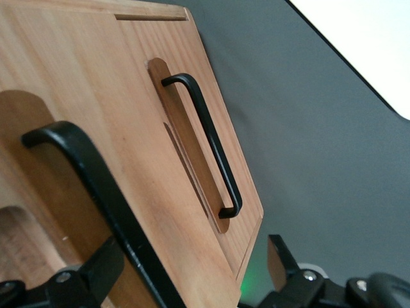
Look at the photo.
**Question:** Say whether the arm needs to shift left or right to align with the raised wooden strip seen at column 29, row 115. Tell me briefly.
**Answer:** Left, judging by the image.

**Question:** Which vertical way does the arm shift, in its camera's picture, to aim straight at the raised wooden strip seen at column 29, row 115? Tell me briefly.
**Answer:** The gripper should go up.

**Question:** Looking at this photo, what's the depth of the raised wooden strip seen at column 29, row 115? Tell me briefly.
**Answer:** Roughly 122 mm.

